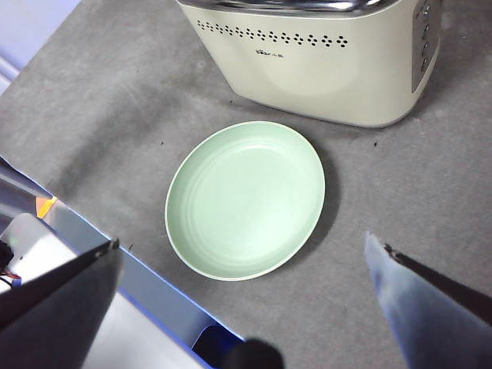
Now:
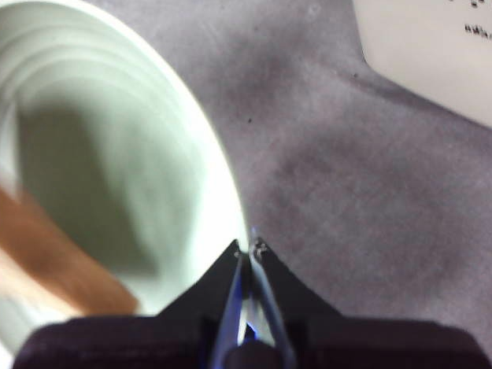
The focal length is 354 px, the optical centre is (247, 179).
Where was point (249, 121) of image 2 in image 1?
[162, 144]
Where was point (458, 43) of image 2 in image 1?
[260, 61]
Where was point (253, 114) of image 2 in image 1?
[164, 138]
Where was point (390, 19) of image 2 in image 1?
[225, 55]
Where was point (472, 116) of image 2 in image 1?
[295, 110]
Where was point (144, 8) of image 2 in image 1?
[78, 79]
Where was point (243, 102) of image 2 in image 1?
[156, 132]
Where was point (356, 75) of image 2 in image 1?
[231, 101]
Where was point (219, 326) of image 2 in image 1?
on the gripper
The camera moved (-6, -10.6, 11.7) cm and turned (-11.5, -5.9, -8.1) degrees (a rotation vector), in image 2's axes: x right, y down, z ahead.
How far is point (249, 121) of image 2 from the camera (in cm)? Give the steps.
In image 1: (162, 144)
Lens distortion: small
With the camera's turn undone = (162, 144) rotated by (11.5, 5.9, 8.1) degrees = (208, 62)
Shift in y = 62 − 121 = -59 px
Pixels from centre = 62 − 179 = -117 px
Depth = (focal length × move down − pixels from centre × move ahead) ÷ shift = (354 × (-10.6) − (-117) × 11.7) ÷ (-59) = (-3752.4 − (-1368.9)) ÷ (-59) = -2383.5 ÷ (-59) = 40.4 cm
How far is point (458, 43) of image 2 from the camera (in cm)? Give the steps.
In image 1: (260, 61)
Lens distortion: small
With the camera's turn undone = (260, 61) rotated by (11.5, 5.9, 8.1) degrees = (324, -21)
Shift in x = 324 − 458 = -134 px
Pixels from centre = 324 − 247 = 77 px
Depth = (focal length × move right − pixels from centre × move ahead) ÷ shift = (354 × (-6) − 77 × 11.7) ÷ (-134) = (-2124 − 900.9) ÷ (-134) = -3024.9 ÷ (-134) = 22.6 cm
